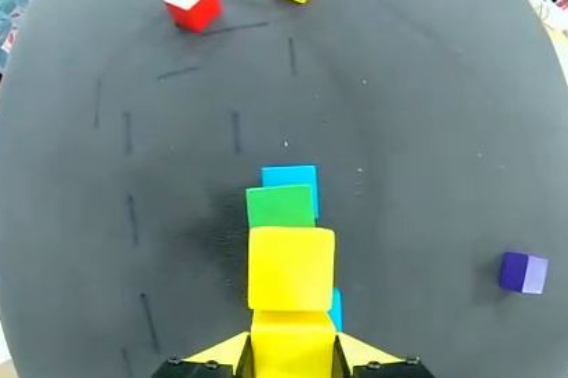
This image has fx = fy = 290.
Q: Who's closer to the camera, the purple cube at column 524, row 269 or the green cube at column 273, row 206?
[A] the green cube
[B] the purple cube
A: [A]
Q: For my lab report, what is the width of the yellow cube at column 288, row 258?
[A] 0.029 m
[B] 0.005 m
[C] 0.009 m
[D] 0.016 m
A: [A]
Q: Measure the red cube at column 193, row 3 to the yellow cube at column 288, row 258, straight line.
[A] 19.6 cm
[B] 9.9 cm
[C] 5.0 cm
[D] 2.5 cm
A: [A]
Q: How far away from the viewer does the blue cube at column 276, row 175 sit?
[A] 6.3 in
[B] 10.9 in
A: [A]
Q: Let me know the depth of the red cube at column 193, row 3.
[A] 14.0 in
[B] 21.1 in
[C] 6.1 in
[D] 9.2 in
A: [C]
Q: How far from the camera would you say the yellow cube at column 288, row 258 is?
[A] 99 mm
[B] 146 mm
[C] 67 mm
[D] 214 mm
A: [A]
